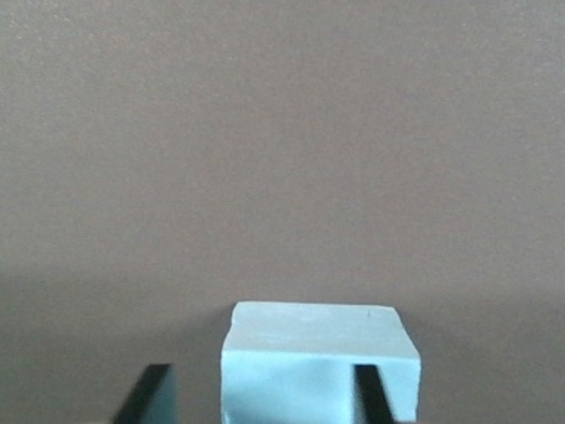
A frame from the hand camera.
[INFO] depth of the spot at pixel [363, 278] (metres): 0.227
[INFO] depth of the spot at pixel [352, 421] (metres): 0.168
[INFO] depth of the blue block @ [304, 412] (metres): 0.173
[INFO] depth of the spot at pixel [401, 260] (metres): 0.227
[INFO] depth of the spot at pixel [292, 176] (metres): 0.223
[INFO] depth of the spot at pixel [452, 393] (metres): 0.232
